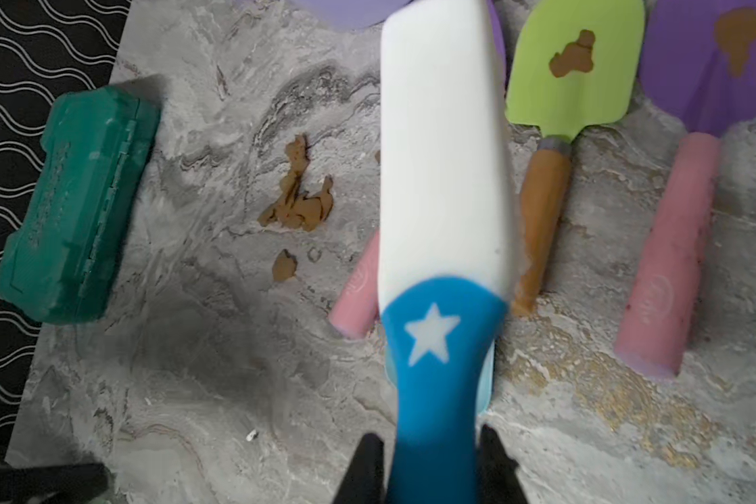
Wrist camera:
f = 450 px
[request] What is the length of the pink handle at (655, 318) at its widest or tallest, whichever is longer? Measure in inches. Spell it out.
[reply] four inches
